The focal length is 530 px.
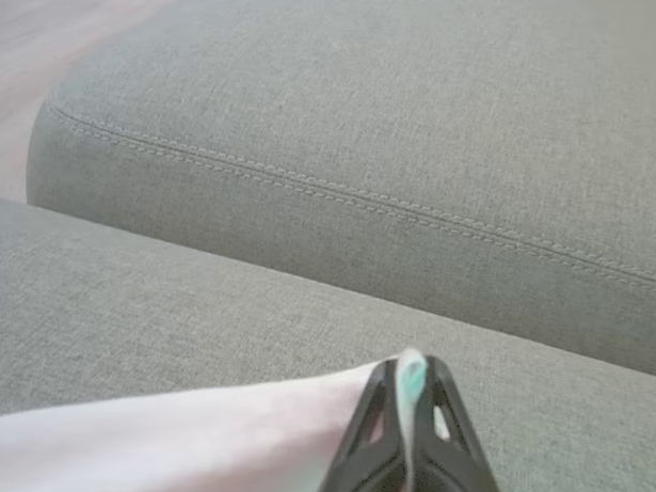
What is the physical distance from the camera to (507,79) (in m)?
0.403

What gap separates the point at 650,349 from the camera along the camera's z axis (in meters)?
0.295

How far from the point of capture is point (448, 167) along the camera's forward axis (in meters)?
0.332

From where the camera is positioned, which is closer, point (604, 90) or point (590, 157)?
point (590, 157)

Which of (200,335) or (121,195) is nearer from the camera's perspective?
(200,335)

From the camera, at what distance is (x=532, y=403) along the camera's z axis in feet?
0.576

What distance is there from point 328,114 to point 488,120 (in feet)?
0.352

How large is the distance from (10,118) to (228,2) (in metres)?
0.757

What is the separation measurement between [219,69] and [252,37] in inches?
2.12

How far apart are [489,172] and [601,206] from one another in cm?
7.2

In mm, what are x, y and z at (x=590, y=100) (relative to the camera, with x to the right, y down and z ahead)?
(199, -111, 398)

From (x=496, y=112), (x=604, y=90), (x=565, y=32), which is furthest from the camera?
(x=565, y=32)

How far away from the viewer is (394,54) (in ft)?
1.379

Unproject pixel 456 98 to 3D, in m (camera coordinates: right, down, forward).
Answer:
(0.090, -0.102, 0.378)

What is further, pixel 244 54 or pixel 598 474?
pixel 244 54

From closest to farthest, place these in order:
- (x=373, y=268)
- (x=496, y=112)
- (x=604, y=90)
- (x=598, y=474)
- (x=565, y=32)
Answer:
1. (x=598, y=474)
2. (x=373, y=268)
3. (x=496, y=112)
4. (x=604, y=90)
5. (x=565, y=32)

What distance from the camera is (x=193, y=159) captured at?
357mm

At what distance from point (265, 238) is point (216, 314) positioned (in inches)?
5.73

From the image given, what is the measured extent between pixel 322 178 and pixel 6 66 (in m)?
1.181

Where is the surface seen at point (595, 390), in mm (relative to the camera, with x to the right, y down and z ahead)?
(103, 54, 186)

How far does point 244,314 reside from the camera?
8.27 inches

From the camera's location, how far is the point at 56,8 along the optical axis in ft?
5.075

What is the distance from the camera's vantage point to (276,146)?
13.88 inches
